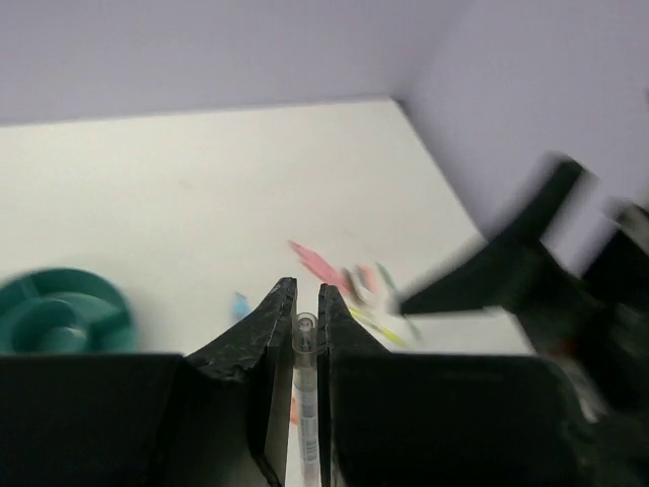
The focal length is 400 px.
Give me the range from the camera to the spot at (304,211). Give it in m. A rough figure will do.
Its depth is about 0.67 m.
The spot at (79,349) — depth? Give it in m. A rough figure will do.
Approximately 0.36 m.
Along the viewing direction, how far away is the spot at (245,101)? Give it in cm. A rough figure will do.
Its depth is about 73 cm.
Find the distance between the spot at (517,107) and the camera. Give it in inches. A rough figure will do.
Close to 29 in.
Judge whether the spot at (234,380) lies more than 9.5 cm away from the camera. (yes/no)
no
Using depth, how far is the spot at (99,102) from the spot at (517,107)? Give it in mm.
It comes to 708 mm.
